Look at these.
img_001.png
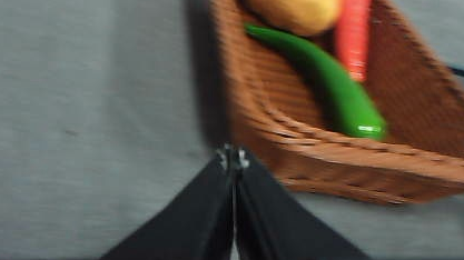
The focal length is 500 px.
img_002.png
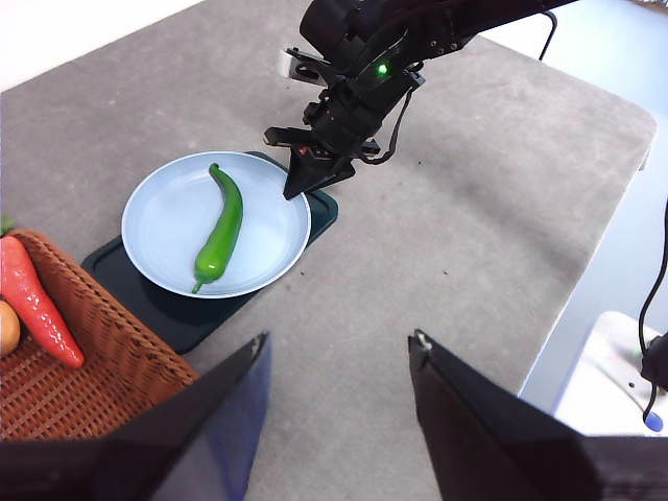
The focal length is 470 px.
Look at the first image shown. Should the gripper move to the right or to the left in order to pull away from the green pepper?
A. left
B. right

A

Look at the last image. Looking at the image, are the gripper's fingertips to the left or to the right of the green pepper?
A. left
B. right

B

